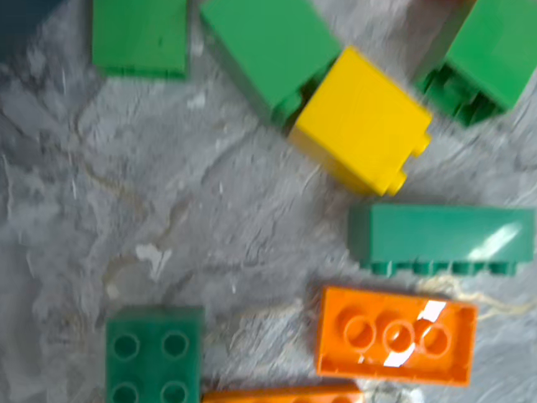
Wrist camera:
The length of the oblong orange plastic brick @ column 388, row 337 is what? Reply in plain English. Maybe 6.4 centimeters.
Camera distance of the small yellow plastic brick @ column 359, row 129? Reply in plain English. About 14.5 centimeters.
